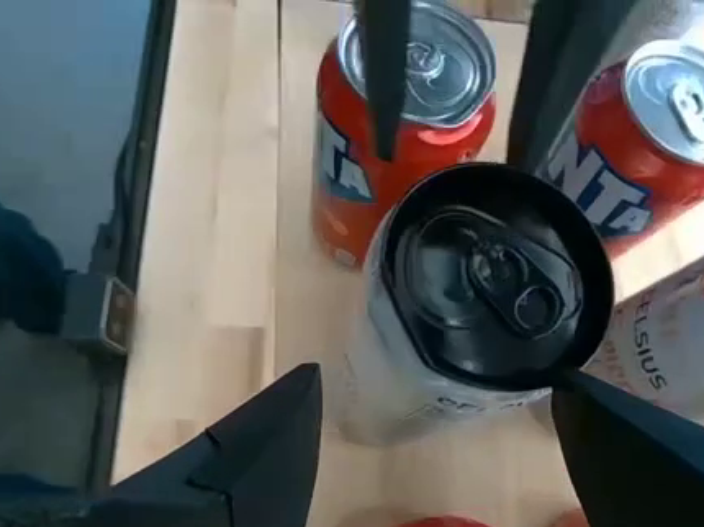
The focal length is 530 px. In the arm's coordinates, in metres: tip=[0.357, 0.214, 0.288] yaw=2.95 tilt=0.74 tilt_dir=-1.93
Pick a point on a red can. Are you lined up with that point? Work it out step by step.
Red can: at (361, 185)
Going straight down, the gripper lands at: (452, 384)
Error right in the image ≈ -0.016 m
Error up in the image ≈ 0.087 m
Image right, in the arm's axes = (cos(yaw), sin(yaw)) = (cos(2.95), sin(2.95)) = (-0.982, 0.190)
Image up, in the arm's axes = (-sin(yaw), cos(yaw)) = (-0.190, -0.982)
Move = error right * image right + error up * image up = -0.016 * (-0.982, 0.190) + 0.087 * (-0.190, -0.982) = (-0.001, -0.088) m
Goal = tip + move = (0.357, 0.214) + (-0.001, -0.088) = (0.356, 0.126) m
Length of the move = sqrt((-0.001)^2 + (-0.088)^2) = 0.088 m
Lined up (within 0.02 m)? 0.088 >= 0.02, so no
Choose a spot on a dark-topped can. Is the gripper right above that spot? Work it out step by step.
Dark-topped can: at (483, 313)
Going straight down, the gripper lands at: (452, 384)
Error right in the image ≈ 0.007 m
Error up in the image ≈ 0.015 m
Image right, in the arm's axes = (cos(yaw), sin(yaw)) = (cos(2.95), sin(2.95)) = (-0.982, 0.190)
Image up, in the arm's axes = (-sin(yaw), cos(yaw)) = (-0.190, -0.982)
Move = error right * image right + error up * image up = 0.007 * (-0.982, 0.190) + 0.015 * (-0.190, -0.982) = (-0.010, -0.013) m
Goal = tip + move = (0.357, 0.214) + (-0.010, -0.013) = (0.347, 0.201) m
Length of the move = sqrt((-0.010)^2 + (-0.013)^2) = 0.016 m
Lined up (within 0.02 m)? 0.016 < 0.02, so yes
